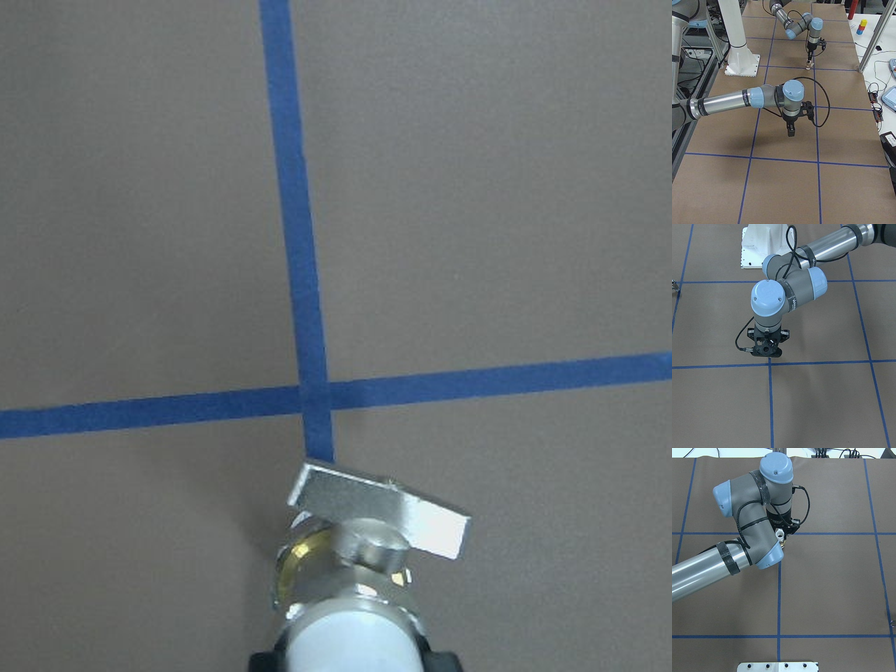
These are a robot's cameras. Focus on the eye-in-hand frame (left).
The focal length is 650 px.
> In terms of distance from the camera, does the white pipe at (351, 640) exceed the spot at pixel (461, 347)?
No.
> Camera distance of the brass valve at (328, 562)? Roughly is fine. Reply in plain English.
It's roughly 176 millimetres from the lens.
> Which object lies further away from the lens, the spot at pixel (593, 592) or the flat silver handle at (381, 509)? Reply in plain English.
The spot at pixel (593, 592) is farther.
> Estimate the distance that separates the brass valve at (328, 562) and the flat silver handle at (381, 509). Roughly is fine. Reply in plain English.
It's about 20 millimetres.
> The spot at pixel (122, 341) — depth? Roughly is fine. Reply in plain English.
Its depth is about 223 millimetres.
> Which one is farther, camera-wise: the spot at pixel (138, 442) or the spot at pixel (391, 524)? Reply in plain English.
The spot at pixel (138, 442) is farther.
